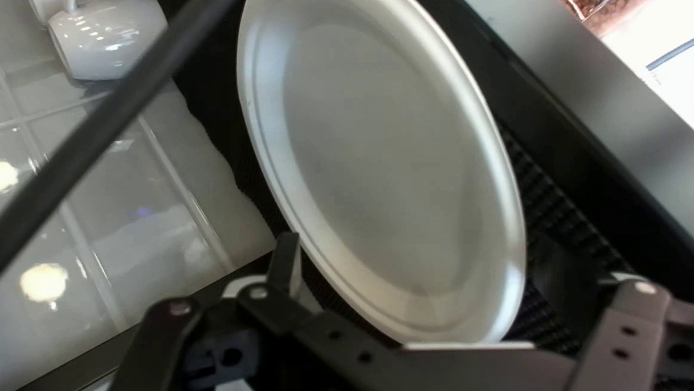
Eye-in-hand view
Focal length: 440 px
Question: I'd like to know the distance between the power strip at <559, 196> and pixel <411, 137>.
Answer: not in this picture

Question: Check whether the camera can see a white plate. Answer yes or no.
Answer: yes

